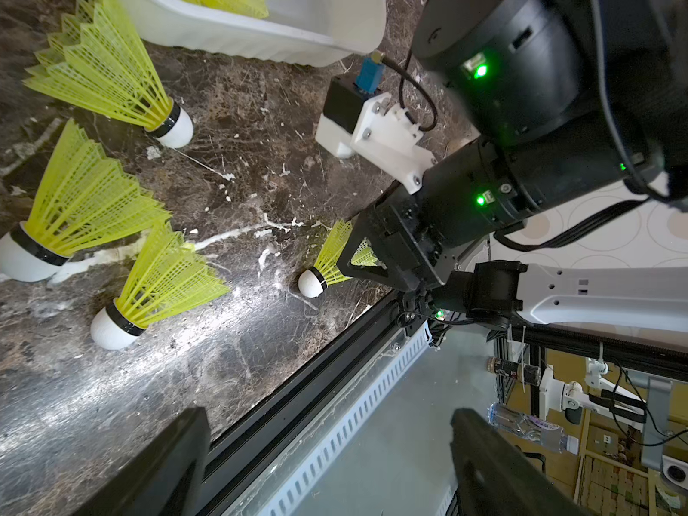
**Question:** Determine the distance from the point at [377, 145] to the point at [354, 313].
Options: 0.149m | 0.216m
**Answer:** 0.216m

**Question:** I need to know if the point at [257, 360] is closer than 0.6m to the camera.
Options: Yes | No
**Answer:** Yes

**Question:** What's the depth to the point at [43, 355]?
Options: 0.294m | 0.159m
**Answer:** 0.159m

